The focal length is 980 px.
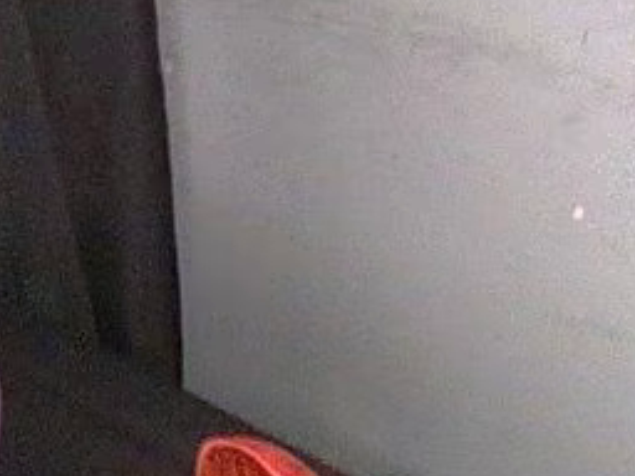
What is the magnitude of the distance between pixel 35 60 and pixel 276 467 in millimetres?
748

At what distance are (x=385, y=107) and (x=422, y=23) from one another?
0.258 feet

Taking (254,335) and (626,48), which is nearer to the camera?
(626,48)

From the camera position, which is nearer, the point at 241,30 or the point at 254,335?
the point at 241,30

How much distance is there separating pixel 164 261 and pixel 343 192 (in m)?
0.221

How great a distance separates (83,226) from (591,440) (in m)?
0.498

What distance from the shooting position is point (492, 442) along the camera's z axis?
2.799 feet

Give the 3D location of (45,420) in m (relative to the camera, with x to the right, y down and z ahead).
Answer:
(-0.158, 0.106, 0.560)

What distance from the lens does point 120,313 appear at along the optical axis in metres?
0.976

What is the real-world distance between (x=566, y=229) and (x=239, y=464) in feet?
1.869

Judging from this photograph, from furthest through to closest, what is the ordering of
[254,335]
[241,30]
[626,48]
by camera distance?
1. [254,335]
2. [241,30]
3. [626,48]

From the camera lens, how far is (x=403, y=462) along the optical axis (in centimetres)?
92.9

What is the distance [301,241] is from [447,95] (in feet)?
0.719

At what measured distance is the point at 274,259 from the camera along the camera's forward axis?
3.040ft

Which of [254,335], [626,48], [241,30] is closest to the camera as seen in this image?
[626,48]

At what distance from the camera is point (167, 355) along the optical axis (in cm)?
102.7

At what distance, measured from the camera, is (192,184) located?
0.953 metres

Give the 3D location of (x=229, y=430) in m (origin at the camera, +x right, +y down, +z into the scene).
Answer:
(-0.051, 0.109, 0.555)

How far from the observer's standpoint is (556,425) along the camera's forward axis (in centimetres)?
80.4

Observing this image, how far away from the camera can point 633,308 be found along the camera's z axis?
0.722 meters

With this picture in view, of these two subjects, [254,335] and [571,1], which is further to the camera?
[254,335]

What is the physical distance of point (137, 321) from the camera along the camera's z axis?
0.981 metres

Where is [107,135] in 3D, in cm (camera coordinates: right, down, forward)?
(-19.3, -9.5, 88.8)
